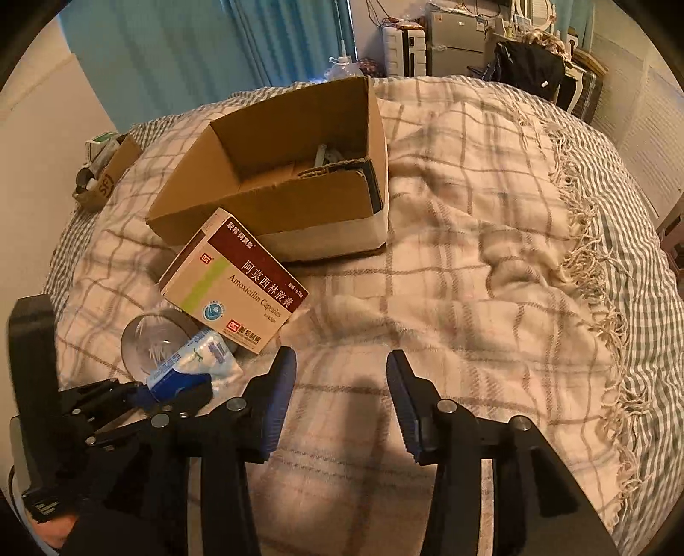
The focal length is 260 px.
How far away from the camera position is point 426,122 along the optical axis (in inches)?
11.75

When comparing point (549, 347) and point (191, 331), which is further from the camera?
point (191, 331)

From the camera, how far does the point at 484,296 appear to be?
195mm

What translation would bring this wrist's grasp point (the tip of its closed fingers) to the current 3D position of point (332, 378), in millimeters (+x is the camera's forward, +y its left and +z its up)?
(22, 7, -20)

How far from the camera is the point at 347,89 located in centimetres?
23.7

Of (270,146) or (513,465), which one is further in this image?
(270,146)

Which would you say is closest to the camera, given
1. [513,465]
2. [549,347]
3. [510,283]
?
[513,465]

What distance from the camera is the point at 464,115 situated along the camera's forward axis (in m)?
0.27

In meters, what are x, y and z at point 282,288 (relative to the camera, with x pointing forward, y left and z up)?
(0.202, 0.047, -0.002)

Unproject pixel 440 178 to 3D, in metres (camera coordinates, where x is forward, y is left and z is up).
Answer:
(0.247, -0.104, 0.114)

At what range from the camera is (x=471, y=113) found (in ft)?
0.87

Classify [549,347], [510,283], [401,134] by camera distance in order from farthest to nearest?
[401,134] > [510,283] > [549,347]

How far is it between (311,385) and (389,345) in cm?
5.4

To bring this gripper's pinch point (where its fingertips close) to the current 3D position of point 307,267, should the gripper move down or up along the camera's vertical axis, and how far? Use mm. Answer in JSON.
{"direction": "up", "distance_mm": 53}

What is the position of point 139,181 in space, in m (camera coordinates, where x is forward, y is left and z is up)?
(0.333, 0.365, 0.185)

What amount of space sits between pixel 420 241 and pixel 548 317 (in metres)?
0.13

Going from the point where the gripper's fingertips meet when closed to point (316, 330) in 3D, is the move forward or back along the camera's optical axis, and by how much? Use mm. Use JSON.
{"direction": "forward", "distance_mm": 56}

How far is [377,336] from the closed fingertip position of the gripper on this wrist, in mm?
39

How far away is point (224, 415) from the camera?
68 mm

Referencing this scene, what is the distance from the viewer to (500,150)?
0.25 m

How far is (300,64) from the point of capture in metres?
1.65

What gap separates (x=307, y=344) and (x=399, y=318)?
0.230 feet

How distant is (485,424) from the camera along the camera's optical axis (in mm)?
69

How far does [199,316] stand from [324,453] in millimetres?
118

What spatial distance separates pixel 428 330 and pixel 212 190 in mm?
302

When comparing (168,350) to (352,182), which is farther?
(168,350)

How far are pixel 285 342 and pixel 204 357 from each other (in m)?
0.07
